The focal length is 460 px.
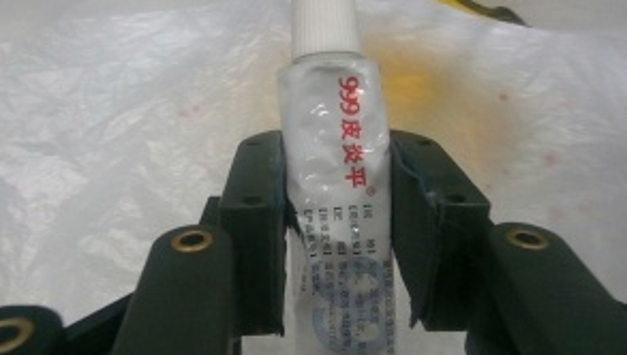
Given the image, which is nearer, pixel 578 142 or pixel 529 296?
pixel 529 296

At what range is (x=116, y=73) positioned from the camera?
0.207 m

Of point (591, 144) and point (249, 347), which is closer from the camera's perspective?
point (249, 347)

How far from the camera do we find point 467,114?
0.205m

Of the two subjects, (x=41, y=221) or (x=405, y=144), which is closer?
(x=405, y=144)

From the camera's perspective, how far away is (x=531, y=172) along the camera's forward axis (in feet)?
0.608

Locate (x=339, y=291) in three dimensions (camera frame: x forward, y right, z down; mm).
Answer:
(98, 5, 24)

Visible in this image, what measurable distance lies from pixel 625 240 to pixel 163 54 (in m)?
0.206

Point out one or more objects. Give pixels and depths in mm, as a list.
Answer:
- white ointment tube [334,127]: 98 mm

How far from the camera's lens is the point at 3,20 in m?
0.227

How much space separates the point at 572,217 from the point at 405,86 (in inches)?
3.51

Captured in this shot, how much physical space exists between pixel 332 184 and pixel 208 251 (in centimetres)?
3.4

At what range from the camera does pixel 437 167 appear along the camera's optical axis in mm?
93

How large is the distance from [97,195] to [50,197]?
0.052 feet

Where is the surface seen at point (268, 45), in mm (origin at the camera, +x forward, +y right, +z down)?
(228, -22, -63)

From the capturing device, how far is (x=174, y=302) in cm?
6.1

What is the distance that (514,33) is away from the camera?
24.7 cm

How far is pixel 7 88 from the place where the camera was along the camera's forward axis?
0.620 feet
